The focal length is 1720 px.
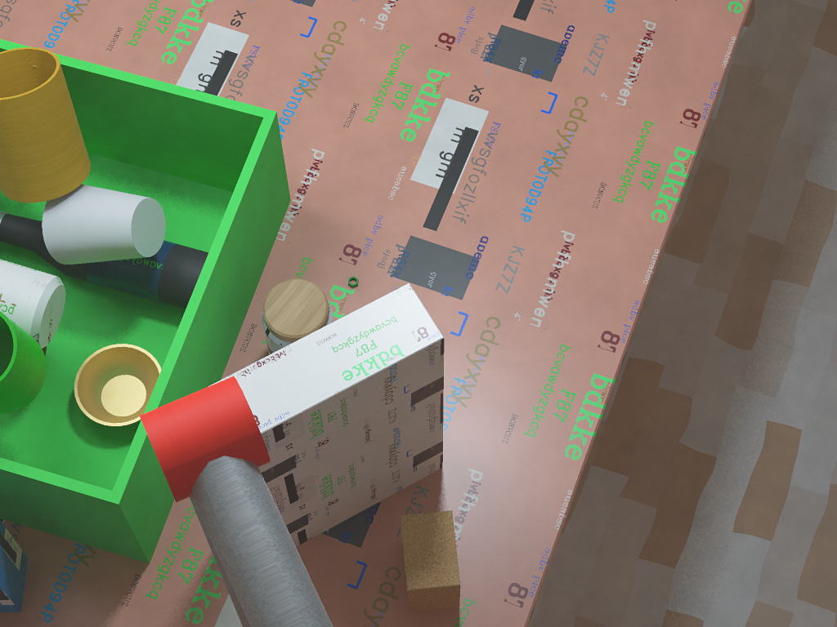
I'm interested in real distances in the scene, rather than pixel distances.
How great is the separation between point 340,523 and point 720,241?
3.302ft

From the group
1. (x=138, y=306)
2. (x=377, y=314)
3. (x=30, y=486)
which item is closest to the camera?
(x=377, y=314)

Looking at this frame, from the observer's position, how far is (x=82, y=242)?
1.58 m

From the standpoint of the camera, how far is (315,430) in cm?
137.2

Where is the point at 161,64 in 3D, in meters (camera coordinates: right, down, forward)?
(-0.272, -0.263, 1.816)

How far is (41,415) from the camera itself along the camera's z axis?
164.4 cm

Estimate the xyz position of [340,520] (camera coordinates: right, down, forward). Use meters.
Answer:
(-0.072, 0.192, 1.592)

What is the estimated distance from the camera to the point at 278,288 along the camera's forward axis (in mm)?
1583

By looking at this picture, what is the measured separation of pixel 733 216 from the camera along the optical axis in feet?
8.00

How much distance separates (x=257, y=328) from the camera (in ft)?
5.53

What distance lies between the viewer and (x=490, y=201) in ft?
5.72

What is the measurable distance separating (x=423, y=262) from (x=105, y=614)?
0.46 metres

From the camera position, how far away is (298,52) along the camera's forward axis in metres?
1.82

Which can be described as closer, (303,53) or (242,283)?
(242,283)

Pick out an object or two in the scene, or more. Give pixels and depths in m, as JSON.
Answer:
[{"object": "cup", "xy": [102, 226], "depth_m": 1.568}, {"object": "mug", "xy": [38, 128], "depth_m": 1.528}]

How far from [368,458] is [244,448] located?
15.13 inches

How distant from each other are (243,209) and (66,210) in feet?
0.54

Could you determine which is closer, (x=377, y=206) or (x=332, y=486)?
(x=332, y=486)
